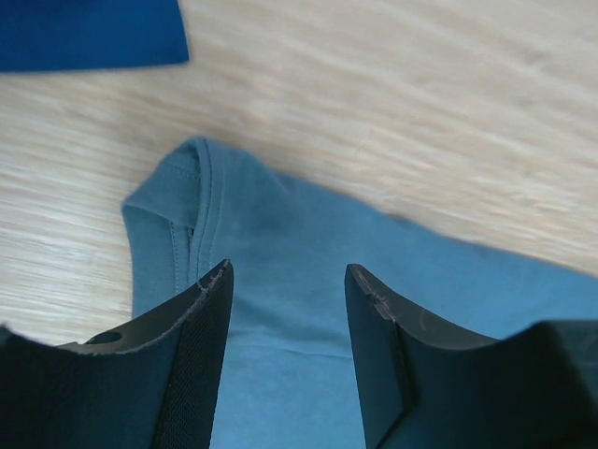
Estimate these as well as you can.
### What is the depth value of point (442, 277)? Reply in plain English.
Point (442, 277) sits 22.6 cm from the camera.

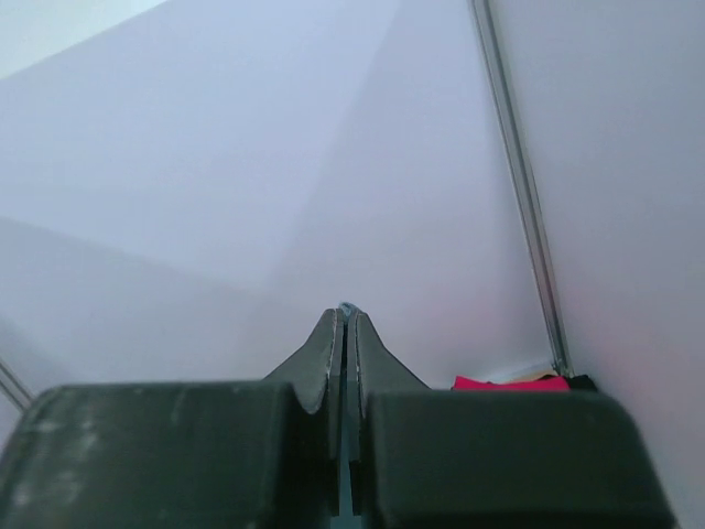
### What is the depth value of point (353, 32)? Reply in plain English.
Point (353, 32) sits 70.7 cm from the camera.

